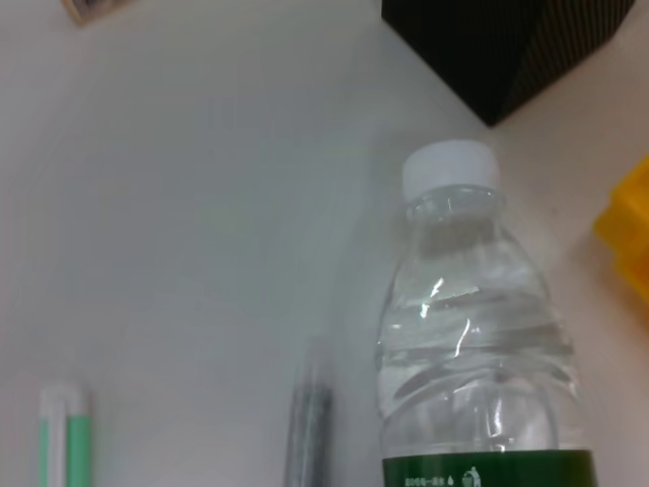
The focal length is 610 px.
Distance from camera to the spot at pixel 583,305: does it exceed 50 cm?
No
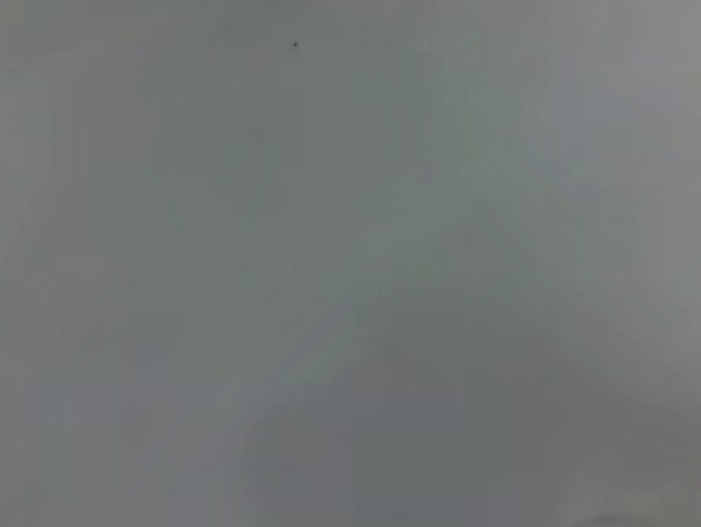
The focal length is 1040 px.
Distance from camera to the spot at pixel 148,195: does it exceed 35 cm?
No
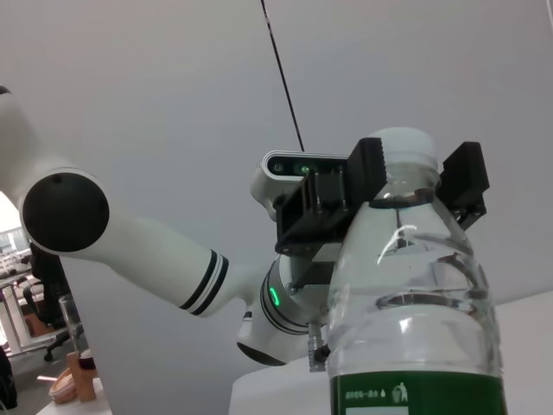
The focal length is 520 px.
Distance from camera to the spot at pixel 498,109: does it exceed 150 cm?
No
